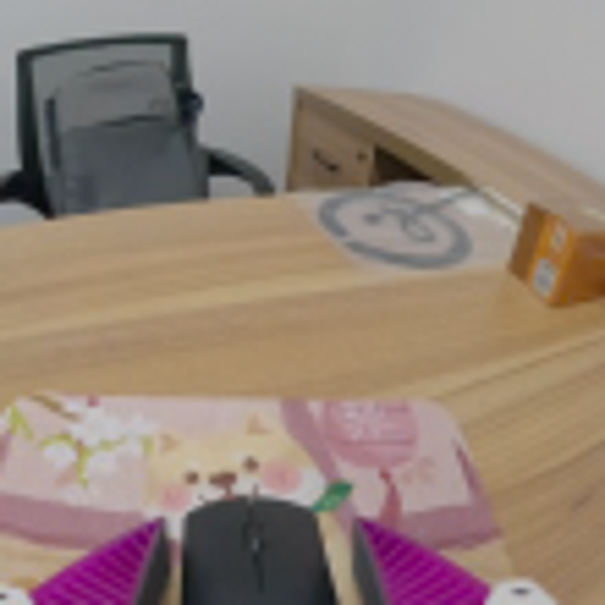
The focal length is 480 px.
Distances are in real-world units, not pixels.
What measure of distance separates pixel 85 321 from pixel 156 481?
0.461 feet

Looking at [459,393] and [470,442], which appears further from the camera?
[459,393]

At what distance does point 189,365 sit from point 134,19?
137.0cm

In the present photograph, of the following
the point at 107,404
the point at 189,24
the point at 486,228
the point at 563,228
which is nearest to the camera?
the point at 107,404

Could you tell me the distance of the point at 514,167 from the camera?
80.9 cm

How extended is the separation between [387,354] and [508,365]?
0.300 ft

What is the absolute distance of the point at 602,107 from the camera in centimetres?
86.9

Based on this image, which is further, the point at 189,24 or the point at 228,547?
the point at 189,24

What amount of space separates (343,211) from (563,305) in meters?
0.238

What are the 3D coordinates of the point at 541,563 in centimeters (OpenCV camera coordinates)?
(12.2, 12.4, 19.0)

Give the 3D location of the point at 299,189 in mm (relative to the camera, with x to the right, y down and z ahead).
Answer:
(-4, -306, 1279)

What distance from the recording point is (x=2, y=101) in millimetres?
1164

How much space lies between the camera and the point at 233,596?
14.0 centimetres

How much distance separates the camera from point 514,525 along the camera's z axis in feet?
0.686

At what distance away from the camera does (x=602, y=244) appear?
1.256 feet

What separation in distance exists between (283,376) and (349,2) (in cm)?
158.9

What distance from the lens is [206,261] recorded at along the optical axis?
378mm

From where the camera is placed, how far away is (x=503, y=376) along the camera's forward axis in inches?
12.05

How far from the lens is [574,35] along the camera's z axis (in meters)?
0.870

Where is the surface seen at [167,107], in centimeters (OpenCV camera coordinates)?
(-28.2, -42.9, 95.6)

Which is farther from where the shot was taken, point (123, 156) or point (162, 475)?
point (123, 156)

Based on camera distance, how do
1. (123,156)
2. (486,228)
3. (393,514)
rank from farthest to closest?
1. (123,156)
2. (486,228)
3. (393,514)

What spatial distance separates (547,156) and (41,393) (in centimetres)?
111.6
